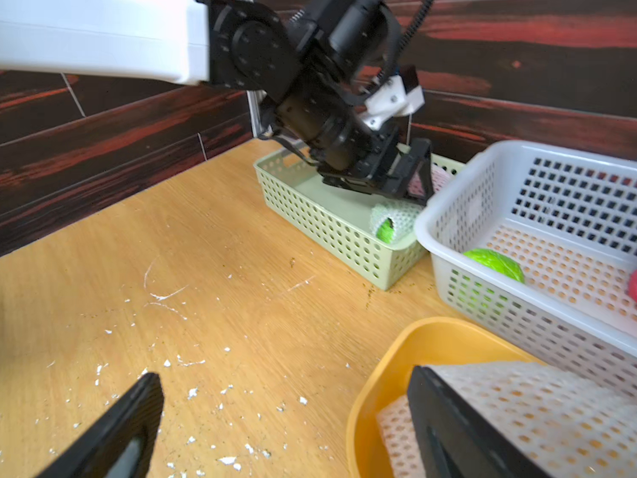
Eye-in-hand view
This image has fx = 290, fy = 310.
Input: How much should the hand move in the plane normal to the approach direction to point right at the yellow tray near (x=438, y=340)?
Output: 14.6 cm right, 12.3 cm down
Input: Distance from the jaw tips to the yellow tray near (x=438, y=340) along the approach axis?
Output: 13.1 cm
